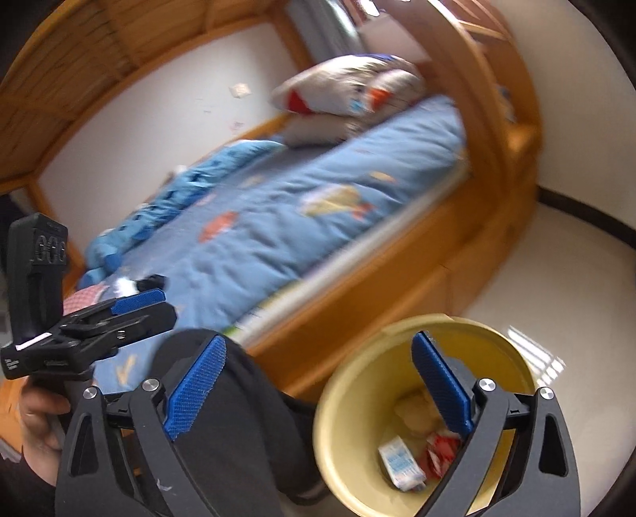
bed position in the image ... 318,238
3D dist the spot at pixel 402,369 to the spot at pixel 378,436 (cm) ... 18
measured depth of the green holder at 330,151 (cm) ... not visible
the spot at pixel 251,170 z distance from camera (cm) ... 110
